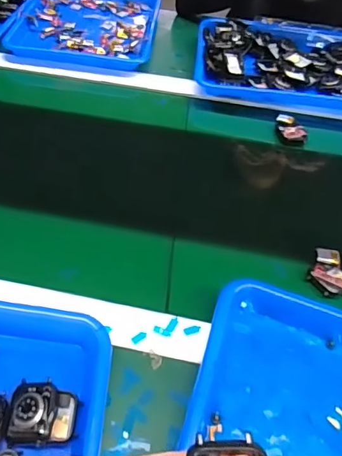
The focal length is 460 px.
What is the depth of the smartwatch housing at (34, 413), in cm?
34.7
